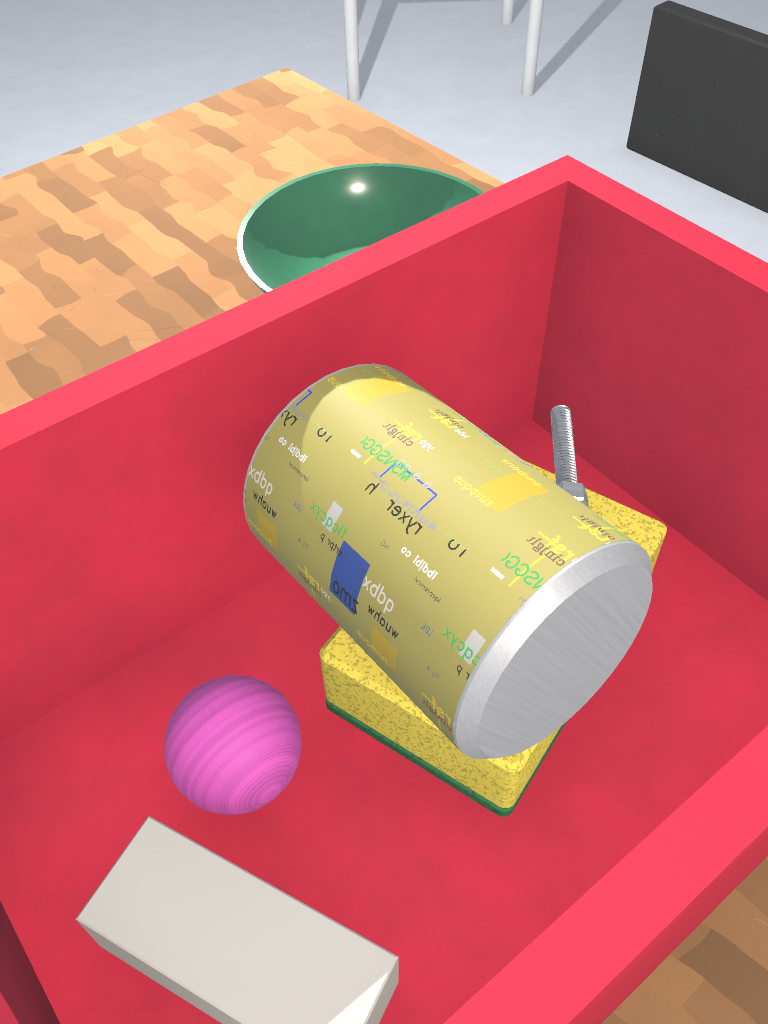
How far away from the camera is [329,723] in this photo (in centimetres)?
31.4

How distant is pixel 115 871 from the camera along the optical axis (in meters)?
0.26

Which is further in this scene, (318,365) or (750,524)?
(750,524)

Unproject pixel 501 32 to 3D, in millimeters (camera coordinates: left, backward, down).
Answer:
(-285, -2191, -1162)

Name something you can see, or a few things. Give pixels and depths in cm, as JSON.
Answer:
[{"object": "block", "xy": [233, 938], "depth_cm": 24.3}, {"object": "bolt", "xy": [565, 453], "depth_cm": 33.1}]

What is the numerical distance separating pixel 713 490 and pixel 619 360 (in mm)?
60

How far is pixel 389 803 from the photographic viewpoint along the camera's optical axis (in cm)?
29.5

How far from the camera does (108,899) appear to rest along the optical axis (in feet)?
0.82

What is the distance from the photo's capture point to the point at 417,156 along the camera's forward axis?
570mm

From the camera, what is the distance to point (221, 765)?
10.44 inches

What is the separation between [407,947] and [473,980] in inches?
0.82

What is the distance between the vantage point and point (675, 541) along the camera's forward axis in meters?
0.36

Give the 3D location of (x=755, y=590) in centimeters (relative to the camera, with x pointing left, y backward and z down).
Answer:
(-14.2, -34.7, 3.0)

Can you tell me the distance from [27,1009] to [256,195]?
0.45m

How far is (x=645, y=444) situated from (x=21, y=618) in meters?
0.24

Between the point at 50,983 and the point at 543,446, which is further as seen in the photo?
the point at 543,446

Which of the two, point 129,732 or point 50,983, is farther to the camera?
point 129,732

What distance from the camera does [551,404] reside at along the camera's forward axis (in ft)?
1.29
